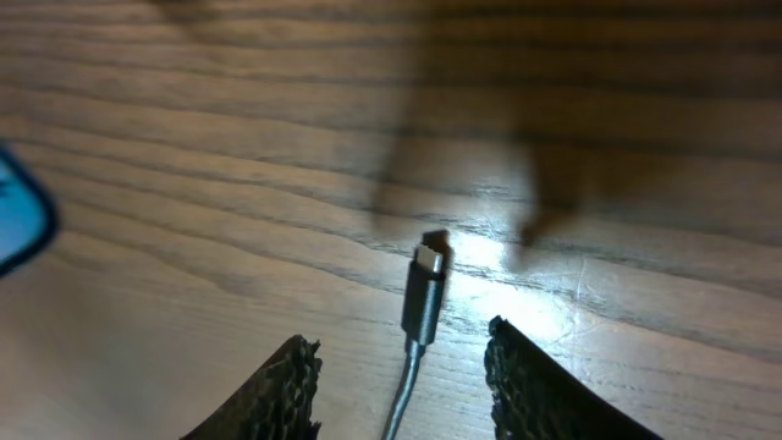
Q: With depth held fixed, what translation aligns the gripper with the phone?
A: 15.8 centimetres left; 0.1 centimetres up
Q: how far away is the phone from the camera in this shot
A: 17.3 centimetres
